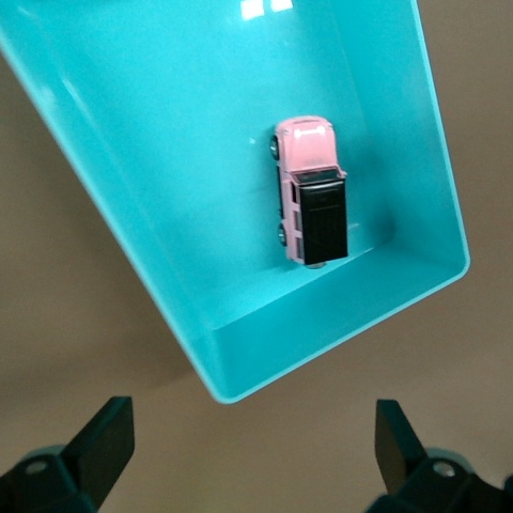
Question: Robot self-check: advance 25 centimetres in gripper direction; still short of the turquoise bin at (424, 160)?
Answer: No.

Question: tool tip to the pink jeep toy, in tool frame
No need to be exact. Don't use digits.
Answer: Three centimetres to the right; nine centimetres up; nineteen centimetres forward.

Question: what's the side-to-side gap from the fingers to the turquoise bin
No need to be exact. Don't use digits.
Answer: Twelve centimetres to the right.

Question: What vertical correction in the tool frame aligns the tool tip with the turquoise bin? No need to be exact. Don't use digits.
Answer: Twelve centimetres up.

